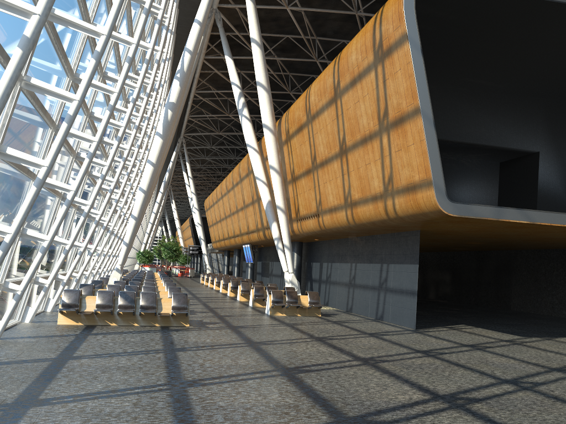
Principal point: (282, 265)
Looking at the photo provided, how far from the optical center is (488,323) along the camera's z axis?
18.0 m

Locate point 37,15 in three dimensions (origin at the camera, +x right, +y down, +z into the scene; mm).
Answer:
(-2430, -2472, 4830)

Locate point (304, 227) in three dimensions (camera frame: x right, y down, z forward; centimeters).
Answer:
(88, -153, 2009)

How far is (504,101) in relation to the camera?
59.7 feet

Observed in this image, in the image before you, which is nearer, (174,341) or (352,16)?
(174,341)

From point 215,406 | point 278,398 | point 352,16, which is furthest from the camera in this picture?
point 352,16

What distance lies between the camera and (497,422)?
19.1 ft

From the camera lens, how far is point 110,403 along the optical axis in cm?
578

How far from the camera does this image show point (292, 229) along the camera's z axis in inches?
858

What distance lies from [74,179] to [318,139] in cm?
790

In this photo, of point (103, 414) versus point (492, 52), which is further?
point (492, 52)

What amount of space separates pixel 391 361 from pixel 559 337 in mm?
8202

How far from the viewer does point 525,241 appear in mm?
17388

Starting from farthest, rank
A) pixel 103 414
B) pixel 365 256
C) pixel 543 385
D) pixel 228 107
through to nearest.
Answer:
1. pixel 228 107
2. pixel 365 256
3. pixel 543 385
4. pixel 103 414

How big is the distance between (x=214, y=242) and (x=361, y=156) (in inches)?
1369

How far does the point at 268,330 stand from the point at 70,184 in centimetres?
672

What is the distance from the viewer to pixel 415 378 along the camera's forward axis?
26.2 feet

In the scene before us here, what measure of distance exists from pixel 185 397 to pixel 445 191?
7.54m

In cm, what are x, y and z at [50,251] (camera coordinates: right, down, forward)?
(-645, -37, 1353)

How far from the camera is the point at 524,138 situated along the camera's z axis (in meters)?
18.4

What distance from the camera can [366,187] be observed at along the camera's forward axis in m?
13.9

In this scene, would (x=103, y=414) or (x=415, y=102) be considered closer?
(x=103, y=414)

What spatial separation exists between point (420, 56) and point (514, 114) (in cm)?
955
